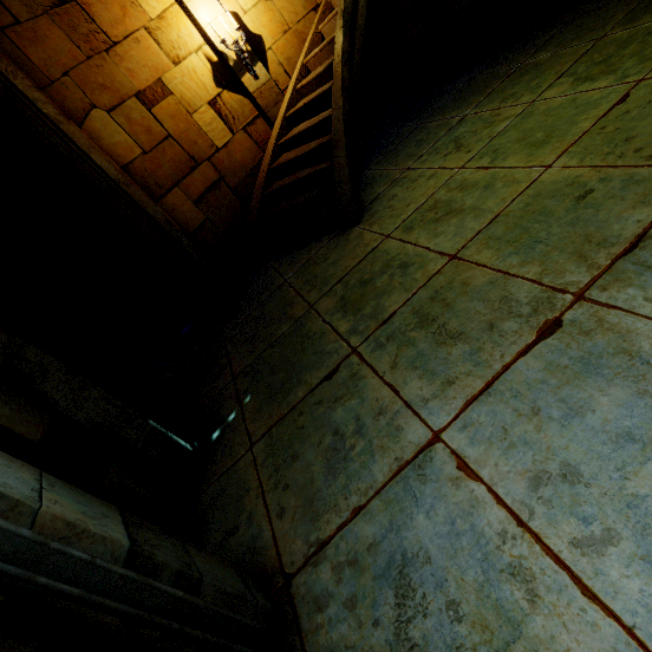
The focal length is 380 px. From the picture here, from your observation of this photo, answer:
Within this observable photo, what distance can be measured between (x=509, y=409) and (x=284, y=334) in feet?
8.22

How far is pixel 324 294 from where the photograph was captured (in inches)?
159

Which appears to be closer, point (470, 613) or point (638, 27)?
point (470, 613)

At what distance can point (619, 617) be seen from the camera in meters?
1.26

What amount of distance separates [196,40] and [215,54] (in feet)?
1.07

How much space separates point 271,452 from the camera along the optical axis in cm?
287

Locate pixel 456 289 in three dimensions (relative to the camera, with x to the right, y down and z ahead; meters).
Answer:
(0.97, -0.28, 2.78)

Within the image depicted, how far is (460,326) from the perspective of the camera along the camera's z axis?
2.52m

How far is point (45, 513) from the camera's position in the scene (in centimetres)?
134

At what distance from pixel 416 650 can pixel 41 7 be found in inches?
296

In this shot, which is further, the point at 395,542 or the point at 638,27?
the point at 638,27

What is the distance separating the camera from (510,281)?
8.20ft

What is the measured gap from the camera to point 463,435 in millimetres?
2004

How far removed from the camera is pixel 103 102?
5.21m

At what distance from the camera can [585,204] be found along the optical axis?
2.53m

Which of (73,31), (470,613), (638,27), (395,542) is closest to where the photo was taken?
(470,613)

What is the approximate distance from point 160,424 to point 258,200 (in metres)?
4.38

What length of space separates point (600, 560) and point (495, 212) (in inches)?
100

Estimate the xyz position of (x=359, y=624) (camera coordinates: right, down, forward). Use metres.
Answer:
(0.15, 1.31, 1.74)

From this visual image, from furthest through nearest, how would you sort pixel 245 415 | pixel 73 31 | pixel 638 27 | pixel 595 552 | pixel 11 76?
pixel 73 31
pixel 11 76
pixel 638 27
pixel 245 415
pixel 595 552

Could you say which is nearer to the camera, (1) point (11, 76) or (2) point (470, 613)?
(2) point (470, 613)

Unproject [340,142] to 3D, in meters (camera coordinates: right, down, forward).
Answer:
(0.19, -2.37, 4.73)

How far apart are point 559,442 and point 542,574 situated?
531 millimetres
